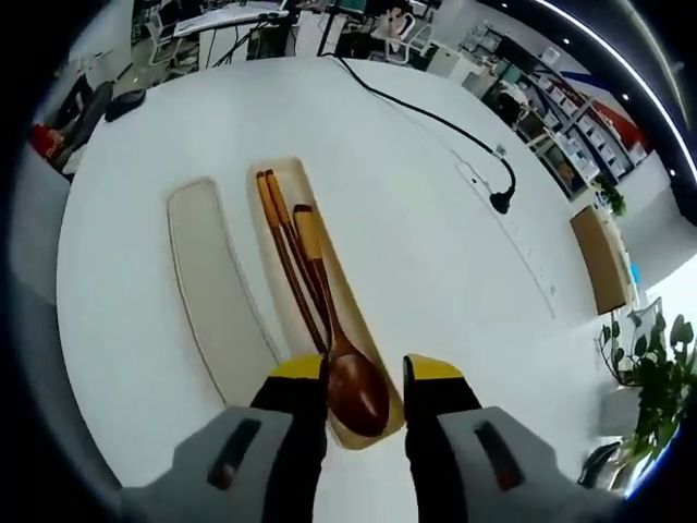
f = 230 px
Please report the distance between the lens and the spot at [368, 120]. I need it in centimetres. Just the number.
30.8
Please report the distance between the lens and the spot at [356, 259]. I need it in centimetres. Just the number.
19.6
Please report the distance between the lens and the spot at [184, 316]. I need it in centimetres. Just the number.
13.0
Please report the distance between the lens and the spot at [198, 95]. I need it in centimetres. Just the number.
24.0
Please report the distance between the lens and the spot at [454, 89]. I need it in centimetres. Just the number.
62.4
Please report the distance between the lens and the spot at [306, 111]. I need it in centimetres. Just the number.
27.6
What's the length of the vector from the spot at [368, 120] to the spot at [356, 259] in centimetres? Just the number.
23.7
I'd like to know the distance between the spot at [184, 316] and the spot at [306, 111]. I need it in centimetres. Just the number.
29.4
